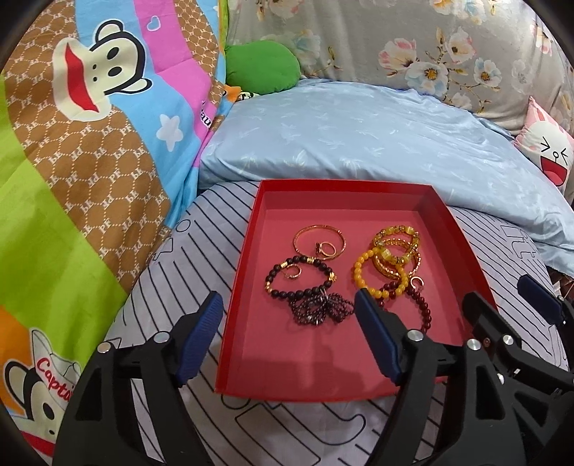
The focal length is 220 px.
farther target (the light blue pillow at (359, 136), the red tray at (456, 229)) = the light blue pillow
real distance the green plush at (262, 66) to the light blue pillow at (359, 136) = 58 cm
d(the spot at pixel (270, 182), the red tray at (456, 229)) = 24 cm
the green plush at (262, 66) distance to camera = 68 cm
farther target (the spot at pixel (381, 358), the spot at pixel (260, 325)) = the spot at pixel (260, 325)
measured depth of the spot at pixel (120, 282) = 21 cm
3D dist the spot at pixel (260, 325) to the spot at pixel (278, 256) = 8 cm
